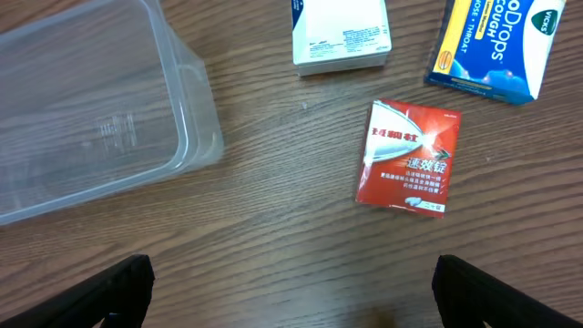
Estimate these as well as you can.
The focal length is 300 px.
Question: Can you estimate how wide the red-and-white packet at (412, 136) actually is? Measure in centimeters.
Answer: The span of the red-and-white packet at (412, 136) from edge to edge is 6.9 centimeters.

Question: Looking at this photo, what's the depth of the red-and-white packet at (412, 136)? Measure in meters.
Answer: The distance between the lens and the red-and-white packet at (412, 136) is 0.240 meters.

